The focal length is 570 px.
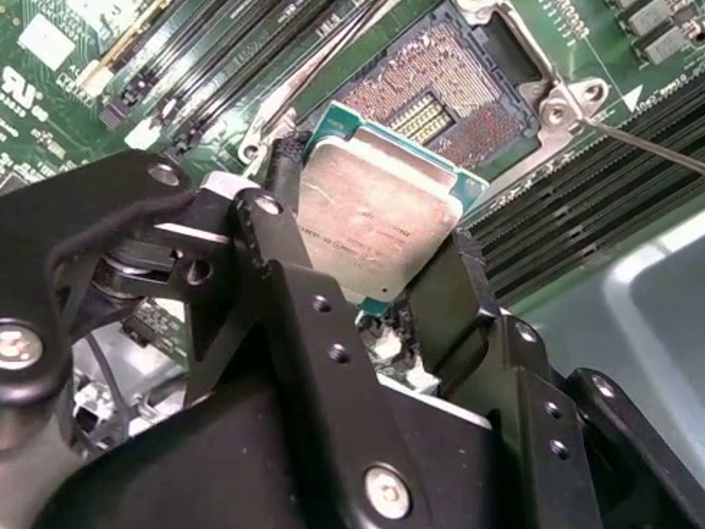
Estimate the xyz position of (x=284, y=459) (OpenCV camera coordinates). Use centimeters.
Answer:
(-0.8, 2.4, 7.1)

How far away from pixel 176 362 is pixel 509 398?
198 millimetres

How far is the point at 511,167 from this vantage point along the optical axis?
190mm

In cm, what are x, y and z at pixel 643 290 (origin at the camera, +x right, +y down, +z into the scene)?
(10.2, 0.9, 20.3)

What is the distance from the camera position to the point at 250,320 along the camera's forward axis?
9.3 centimetres

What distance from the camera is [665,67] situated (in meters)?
0.174

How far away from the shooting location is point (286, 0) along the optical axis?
0.518ft

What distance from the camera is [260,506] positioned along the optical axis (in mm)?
64

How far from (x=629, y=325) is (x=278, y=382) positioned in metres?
0.157

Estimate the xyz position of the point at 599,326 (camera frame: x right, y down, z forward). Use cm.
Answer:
(8.6, 2.2, 20.5)

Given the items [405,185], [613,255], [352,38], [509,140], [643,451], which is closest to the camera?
[643,451]

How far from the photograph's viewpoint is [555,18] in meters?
0.164

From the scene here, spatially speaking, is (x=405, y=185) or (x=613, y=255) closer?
(x=405, y=185)

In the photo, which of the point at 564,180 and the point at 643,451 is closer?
the point at 643,451

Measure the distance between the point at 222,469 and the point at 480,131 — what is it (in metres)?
0.145

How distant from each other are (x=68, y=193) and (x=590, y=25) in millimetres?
150

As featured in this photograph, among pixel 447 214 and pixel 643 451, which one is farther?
pixel 447 214

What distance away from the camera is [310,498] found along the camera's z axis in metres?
0.066

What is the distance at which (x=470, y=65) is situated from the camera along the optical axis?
16.9 centimetres

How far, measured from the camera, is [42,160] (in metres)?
0.187

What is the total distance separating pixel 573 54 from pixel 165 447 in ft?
0.529

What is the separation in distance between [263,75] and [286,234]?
0.081 meters

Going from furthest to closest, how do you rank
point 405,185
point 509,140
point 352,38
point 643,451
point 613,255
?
point 613,255 > point 509,140 > point 352,38 > point 405,185 > point 643,451
